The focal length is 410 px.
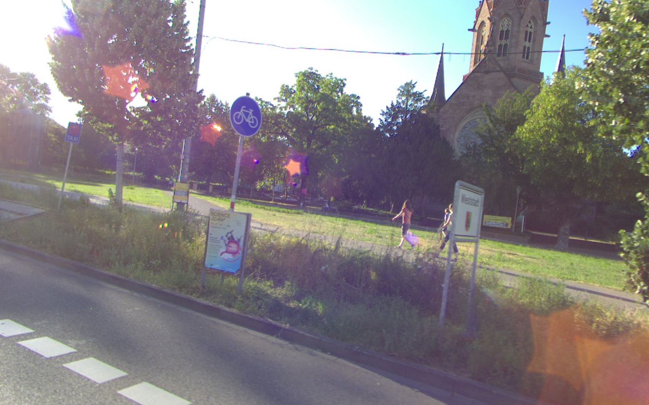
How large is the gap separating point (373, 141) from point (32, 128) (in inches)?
2052

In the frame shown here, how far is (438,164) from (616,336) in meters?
37.7

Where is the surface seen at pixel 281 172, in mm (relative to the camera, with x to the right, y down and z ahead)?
(-6112, -4073, 58130)

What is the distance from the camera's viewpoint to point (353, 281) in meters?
7.33

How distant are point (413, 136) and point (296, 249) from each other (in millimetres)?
37096

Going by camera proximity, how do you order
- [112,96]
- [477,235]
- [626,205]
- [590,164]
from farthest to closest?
[626,205], [590,164], [112,96], [477,235]

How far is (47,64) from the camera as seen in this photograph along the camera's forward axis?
11.9 m

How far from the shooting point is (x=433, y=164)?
134 ft

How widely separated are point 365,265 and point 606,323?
381cm

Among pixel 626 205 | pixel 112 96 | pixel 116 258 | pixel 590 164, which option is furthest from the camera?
pixel 626 205

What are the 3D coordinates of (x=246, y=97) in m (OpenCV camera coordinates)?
(-1.18, -1.53, 6.28)

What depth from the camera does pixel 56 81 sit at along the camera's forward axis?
11.8 meters

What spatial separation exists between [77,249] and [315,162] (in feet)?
134

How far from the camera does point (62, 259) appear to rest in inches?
277

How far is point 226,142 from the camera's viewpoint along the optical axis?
55621 millimetres

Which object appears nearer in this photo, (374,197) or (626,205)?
(374,197)

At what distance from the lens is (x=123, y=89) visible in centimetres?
1176

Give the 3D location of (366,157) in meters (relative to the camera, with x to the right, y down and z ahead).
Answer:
(4.53, -4.62, 43.77)

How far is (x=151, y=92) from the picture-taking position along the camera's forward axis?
11770 millimetres

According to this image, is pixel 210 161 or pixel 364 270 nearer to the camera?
pixel 364 270

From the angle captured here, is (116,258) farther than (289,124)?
No

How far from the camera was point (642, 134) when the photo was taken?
6.70m

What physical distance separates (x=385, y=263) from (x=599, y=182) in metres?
29.1
